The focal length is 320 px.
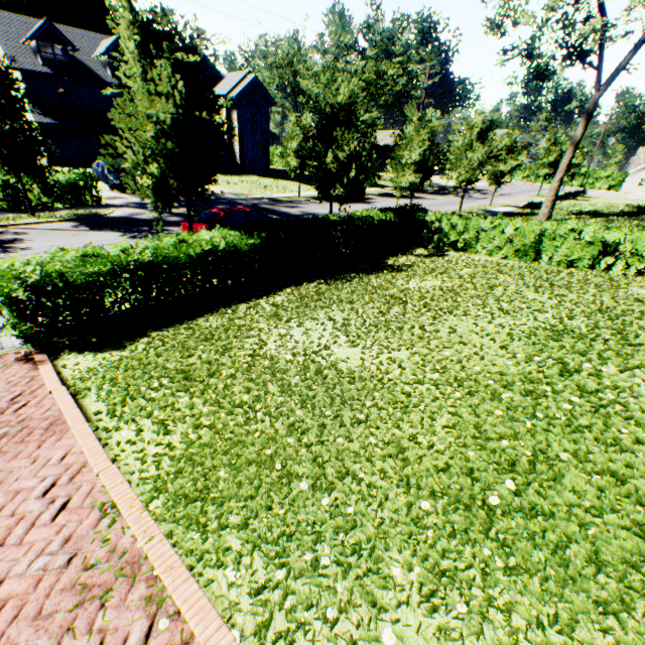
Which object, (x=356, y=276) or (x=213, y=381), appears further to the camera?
(x=356, y=276)

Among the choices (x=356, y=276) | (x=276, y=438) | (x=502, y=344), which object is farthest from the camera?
(x=356, y=276)

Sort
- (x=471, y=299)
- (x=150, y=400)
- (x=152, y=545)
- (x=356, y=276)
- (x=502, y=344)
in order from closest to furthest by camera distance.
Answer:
(x=152, y=545) < (x=150, y=400) < (x=502, y=344) < (x=471, y=299) < (x=356, y=276)

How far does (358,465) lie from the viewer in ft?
12.7

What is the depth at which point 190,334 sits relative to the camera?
23.5 ft

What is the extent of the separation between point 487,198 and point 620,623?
42.9 metres

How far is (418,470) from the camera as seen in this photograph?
365cm

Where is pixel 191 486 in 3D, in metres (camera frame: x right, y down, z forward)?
(-1.44, 1.80, 3.55)

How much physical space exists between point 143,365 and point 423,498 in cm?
540

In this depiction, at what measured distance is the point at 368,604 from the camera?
99.3 inches

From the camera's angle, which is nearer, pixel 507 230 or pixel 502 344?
pixel 502 344

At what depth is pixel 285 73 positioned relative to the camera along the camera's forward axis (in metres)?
70.4

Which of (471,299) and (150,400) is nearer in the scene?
(150,400)

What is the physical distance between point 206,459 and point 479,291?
849cm

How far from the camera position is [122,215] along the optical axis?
1828 cm

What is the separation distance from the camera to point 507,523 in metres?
2.82

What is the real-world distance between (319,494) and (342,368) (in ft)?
8.54

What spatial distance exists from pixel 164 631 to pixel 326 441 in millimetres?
2269

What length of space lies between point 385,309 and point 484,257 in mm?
7640

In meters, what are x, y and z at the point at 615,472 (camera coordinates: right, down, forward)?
(2.74, 1.40, 3.02)

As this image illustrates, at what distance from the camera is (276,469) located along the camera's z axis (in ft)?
12.5

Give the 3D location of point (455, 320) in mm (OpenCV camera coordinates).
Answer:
(3077, -35, 7488)

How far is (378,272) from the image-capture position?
11.5 meters
